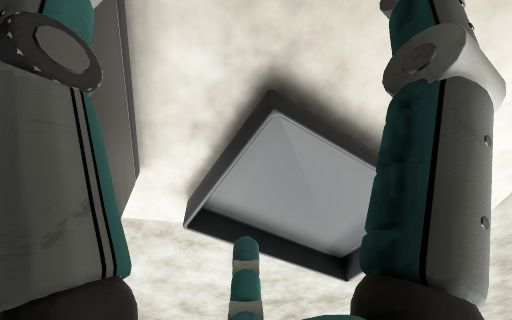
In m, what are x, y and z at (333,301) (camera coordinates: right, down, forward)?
(0.732, 1.336, 2.644)

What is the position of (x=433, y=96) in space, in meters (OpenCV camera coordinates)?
(0.033, -0.012, 0.052)

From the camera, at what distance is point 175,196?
0.414 m

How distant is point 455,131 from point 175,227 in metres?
1.928

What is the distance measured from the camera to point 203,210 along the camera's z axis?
0.421 m

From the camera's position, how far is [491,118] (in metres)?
0.052

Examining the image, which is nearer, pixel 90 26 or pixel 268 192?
pixel 90 26

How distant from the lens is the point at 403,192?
0.154ft

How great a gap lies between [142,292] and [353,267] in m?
2.394

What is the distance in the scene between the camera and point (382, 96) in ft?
1.057

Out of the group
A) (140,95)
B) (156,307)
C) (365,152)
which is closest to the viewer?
(140,95)

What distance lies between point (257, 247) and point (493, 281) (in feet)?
10.852

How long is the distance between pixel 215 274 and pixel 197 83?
2195 mm

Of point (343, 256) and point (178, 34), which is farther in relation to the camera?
point (343, 256)

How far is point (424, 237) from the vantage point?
42mm

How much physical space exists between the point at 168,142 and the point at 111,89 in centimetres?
12.8

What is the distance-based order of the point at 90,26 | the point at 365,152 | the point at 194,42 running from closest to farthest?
the point at 90,26
the point at 194,42
the point at 365,152

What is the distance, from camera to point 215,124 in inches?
13.29

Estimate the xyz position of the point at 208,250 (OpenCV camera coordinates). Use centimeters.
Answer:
(-34.3, 65.3, 202.1)

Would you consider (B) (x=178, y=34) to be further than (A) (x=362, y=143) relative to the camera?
No

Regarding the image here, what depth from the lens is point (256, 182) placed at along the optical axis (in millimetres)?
394

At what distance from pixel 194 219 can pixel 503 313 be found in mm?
4082

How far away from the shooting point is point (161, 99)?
1.029 ft
